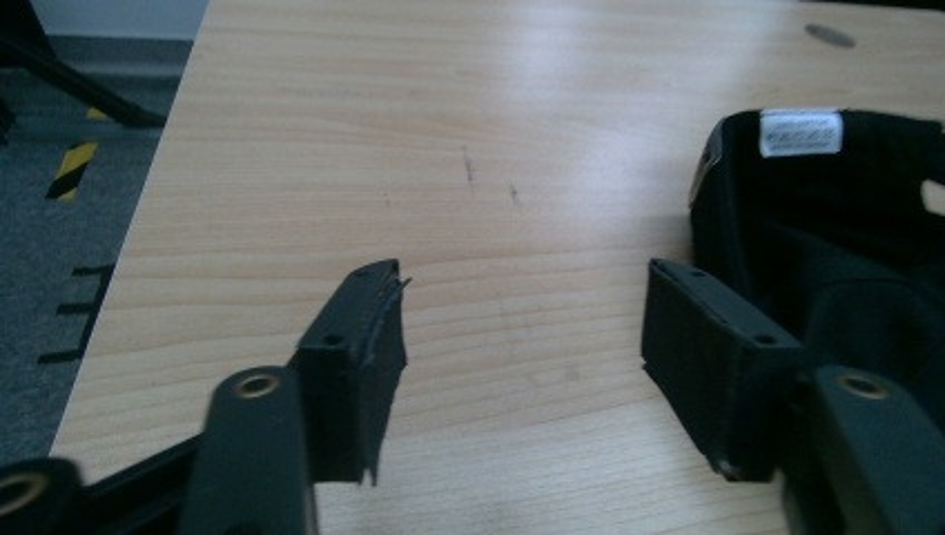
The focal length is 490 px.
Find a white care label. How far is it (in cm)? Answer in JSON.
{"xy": [801, 132], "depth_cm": 20.5}
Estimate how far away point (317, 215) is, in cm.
21.7
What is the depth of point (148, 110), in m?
1.33
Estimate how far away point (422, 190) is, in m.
0.24
